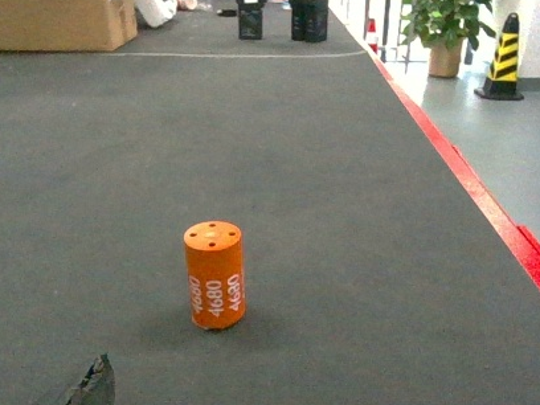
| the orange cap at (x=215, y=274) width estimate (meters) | 0.043 |
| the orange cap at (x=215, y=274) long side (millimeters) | 87 |
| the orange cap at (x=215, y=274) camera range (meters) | 0.399 |
